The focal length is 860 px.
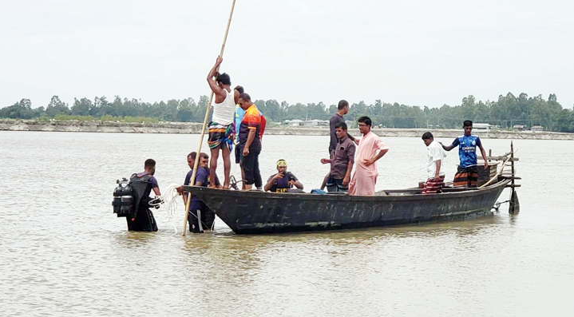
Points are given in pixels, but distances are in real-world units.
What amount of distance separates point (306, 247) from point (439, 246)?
2087 mm

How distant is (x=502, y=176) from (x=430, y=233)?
5.18m

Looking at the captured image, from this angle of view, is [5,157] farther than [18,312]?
Yes

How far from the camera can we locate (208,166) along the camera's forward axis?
539 inches

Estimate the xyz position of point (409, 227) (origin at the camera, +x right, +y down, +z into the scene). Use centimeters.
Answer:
(215, 121, 1498)

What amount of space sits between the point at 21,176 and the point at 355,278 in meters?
20.3

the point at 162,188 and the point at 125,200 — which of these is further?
the point at 162,188

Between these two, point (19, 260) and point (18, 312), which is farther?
point (19, 260)

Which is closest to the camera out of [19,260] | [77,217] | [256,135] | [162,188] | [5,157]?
[19,260]

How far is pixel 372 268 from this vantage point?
10.8 meters

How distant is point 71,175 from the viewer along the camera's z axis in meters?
29.8

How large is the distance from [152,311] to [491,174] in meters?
11.7

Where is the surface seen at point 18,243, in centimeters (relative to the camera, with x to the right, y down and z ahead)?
(-392, 125, 1253)

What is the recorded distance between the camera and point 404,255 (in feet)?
39.0

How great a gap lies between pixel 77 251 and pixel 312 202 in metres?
3.58

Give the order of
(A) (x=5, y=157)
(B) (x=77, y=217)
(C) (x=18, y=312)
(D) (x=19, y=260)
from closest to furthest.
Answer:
(C) (x=18, y=312) → (D) (x=19, y=260) → (B) (x=77, y=217) → (A) (x=5, y=157)

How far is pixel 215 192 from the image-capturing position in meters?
12.3

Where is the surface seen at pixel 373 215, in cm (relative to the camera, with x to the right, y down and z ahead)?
(144, 96, 1426)

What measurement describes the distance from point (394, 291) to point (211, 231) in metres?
4.79

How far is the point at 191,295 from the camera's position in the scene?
29.7ft

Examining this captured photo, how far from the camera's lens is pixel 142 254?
11.6 meters

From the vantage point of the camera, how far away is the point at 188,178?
13.4 m

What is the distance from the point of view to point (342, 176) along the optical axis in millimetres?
14288
